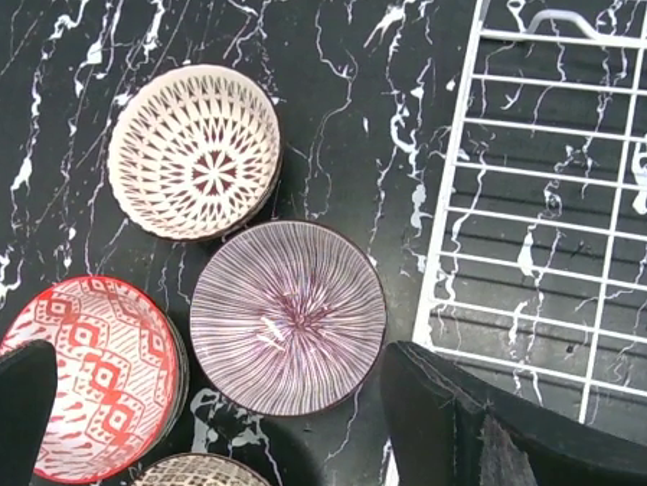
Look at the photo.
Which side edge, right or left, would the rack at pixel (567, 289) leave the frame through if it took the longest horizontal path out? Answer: left
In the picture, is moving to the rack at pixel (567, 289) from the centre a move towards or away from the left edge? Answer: away from
